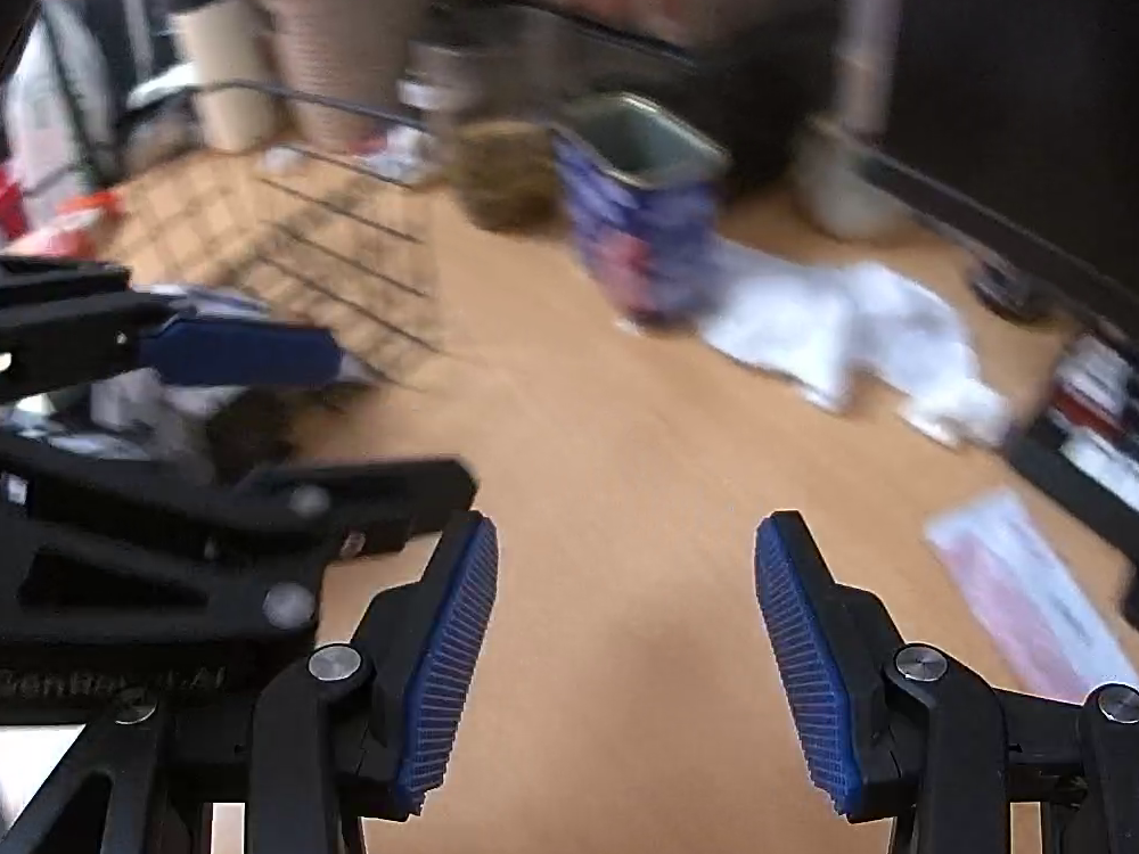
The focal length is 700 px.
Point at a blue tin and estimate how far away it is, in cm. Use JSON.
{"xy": [653, 211], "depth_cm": 30.4}
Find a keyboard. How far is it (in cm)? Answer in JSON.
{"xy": [1114, 423], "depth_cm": 26.5}
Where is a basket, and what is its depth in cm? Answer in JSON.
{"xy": [342, 37], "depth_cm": 44.0}
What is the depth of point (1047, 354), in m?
0.338
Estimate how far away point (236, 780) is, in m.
0.059
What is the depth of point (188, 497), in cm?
9.4
